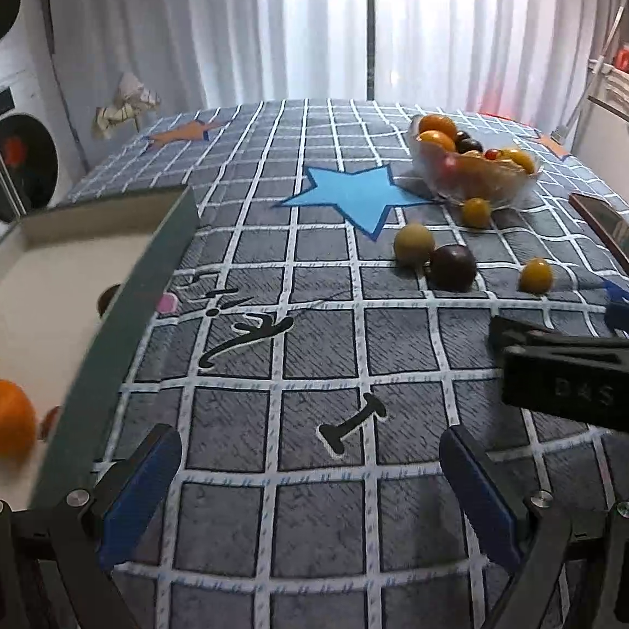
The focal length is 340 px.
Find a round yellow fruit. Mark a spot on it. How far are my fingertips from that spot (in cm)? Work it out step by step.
Where the fingertips would meet: pixel (308, 420), depth ≈ 13.1 cm
Round yellow fruit: pixel (414, 241), depth ≈ 18.5 cm
Forward = object depth - fingertip depth = 18.5 - 13.1 = 5.4 cm
Right of the fingertips ≈ 6.1 cm
Down from the fingertips ≈ -8.8 cm
Straight-line distance = √(forward² + right² + down²) = √(5.4² + 6.1² + (-8.8)²) = 12.0 cm
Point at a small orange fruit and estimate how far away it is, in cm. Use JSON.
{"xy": [429, 137], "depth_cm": 23.3}
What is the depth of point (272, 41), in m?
1.047
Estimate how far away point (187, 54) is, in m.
1.059
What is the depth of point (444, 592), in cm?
8.8
